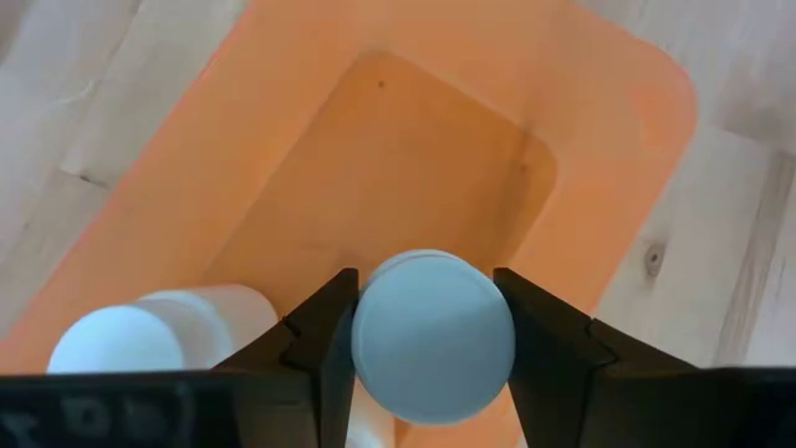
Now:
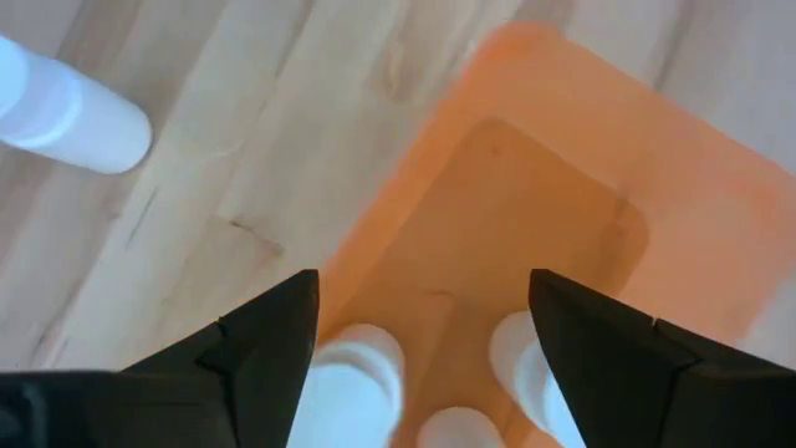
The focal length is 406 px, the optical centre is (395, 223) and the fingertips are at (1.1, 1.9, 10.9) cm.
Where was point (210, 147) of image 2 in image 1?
[54, 93]
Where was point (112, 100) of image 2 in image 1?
out of view
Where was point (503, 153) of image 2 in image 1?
[390, 87]
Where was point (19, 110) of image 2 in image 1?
out of view
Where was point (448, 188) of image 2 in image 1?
[328, 129]
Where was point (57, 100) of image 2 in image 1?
out of view
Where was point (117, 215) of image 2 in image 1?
out of view
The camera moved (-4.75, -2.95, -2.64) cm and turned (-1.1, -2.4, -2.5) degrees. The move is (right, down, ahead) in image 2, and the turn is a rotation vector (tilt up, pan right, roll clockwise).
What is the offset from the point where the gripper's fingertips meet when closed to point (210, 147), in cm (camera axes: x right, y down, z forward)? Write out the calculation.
In image 1: (54, 93)
Lens distortion: small
Corrected for the turn = (54, 93) rotated by (1.1, 2.4, 2.5) degrees = (86, 75)
Shift in x = 86 - 210 = -124 px
Pixels from centre = 86 - 395 = -309 px
Depth = (focal length · move right - pixels from centre · move ahead) / shift = (406 · (-4.75) - (-309) · (-2.64)) / (-124) = (-1928.5 - 815.76) / (-124) = -2744.26 / (-124) = 22.1 cm
Right of the camera = (x - centre x) · depth / focal length = (210 - 395) · 22.1 / 406 = -10.1 cm
Down from the camera = (y - centre y) · depth / focal length = (147 - 223) · 22.1 / 406 = -4.1 cm
Offset = (right, down, depth) - fingertips = (-10.1, -4.1, 22.1) - (1.1, 1.9, 10.9) = (-11.2, -6.0, 11.2) cm
Would closing now pinch that exact spot? no
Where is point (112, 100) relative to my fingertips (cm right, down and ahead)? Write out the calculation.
In image 1: out of view, so can't triangulate
Estimated depth ≈ 19.0 cm
Right of the camera ≈ -13.4 cm
Down from the camera ≈ -5.9 cm
Offset = (right, down, depth) - fingertips = (-13.4, -5.9, 19.0) - (1.1, 1.9, 10.9) = (-14.5, -7.8, 8.1) cm
Would closing now pinch that exact spot? no
